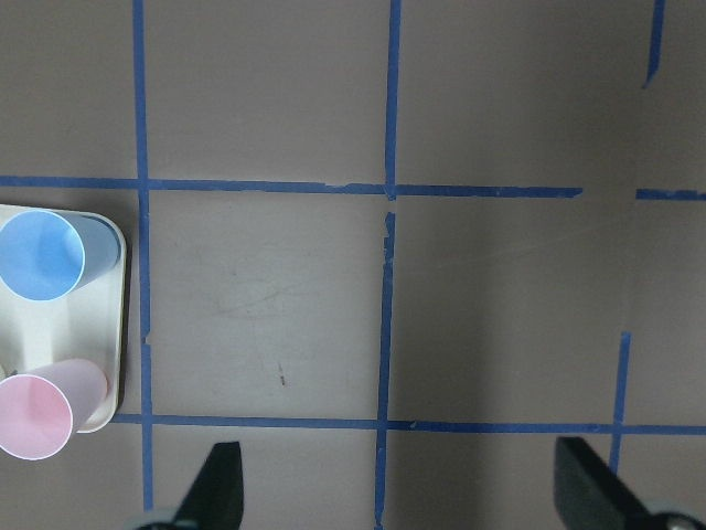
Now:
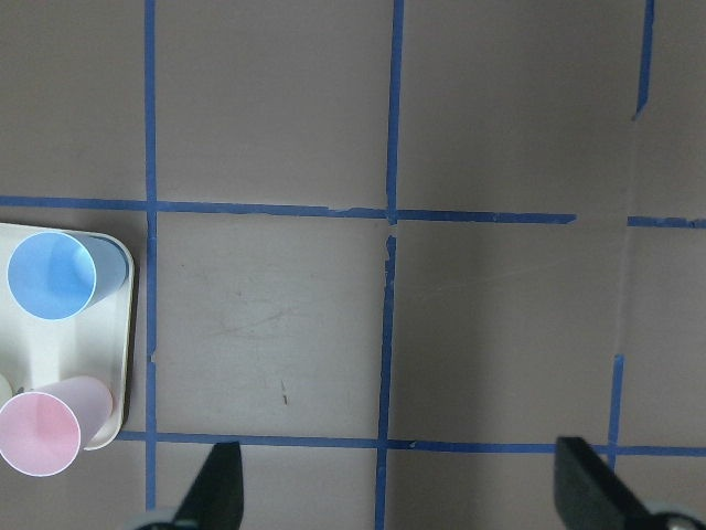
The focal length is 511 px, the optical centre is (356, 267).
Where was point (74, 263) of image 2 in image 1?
[64, 243]
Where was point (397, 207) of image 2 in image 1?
[396, 181]
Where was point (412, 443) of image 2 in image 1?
[412, 423]
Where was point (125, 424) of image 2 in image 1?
[120, 407]
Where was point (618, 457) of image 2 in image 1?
[624, 436]
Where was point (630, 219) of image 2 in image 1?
[639, 191]
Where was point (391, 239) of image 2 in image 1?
[390, 215]
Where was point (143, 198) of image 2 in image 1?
[134, 176]
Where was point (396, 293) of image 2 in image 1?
[396, 271]
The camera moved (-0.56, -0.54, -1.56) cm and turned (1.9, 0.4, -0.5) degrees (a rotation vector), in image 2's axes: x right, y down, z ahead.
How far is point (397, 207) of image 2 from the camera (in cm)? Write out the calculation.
Same point in image 1: (396, 181)
Lens distortion: small
Without the rotation = (396, 181) rotated by (-1.9, -0.4, 0.5) degrees = (393, 199)
Disparity in y = 199 - 207 = -8 px, too small to triangulate
Depth by eye ~ 51.5 cm
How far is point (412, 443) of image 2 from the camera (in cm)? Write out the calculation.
Same point in image 1: (412, 423)
Lens distortion: small
Without the rotation = (412, 423) rotated by (-1.9, -0.4, 0.5) degrees = (408, 442)
Disparity in x = 408 - 412 = -4 px, too small to triangulate
Depth by eye ~ 53.9 cm
